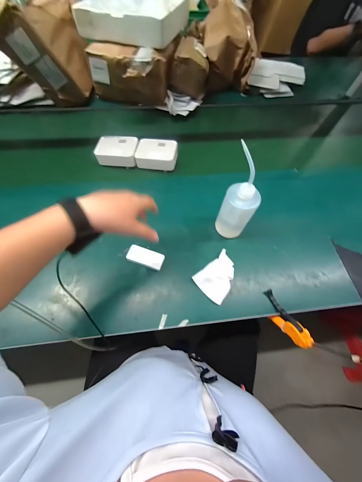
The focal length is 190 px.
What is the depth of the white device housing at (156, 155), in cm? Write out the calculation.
Edge pixels: (134, 154), (177, 154)
True size parallel to the image plane ≈ 14.6 cm
Size in the image = 177 − 134 = 43 px
Distance from the camera = focal length × true size ÷ size in the image = 190 × 14.6 ÷ 43 = 64.5 cm
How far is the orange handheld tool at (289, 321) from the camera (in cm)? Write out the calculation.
Edge pixels: (263, 293), (312, 347)
True size parallel to the image plane ≈ 16.9 cm
Size in the image = √((312 − 263)² + (347 − 293)²) = 73 px
Distance from the camera = focal length × true size ÷ size in the image = 190 × 16.9 ÷ 73 = 44.0 cm
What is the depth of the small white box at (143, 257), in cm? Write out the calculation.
Edge pixels: (128, 251), (162, 263)
True size parallel to the image plane ≈ 9.6 cm
Size in the image = √((162 − 128)² + (263 − 251)²) = 36 px
Distance from the camera = focal length × true size ÷ size in the image = 190 × 9.6 ÷ 36 = 50.7 cm
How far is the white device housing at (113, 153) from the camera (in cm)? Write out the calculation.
Edge pixels: (93, 151), (135, 151)
True size parallel to the image plane ≈ 14.3 cm
Size in the image = 135 − 93 = 42 px
Distance from the camera = focal length × true size ÷ size in the image = 190 × 14.3 ÷ 42 = 64.7 cm
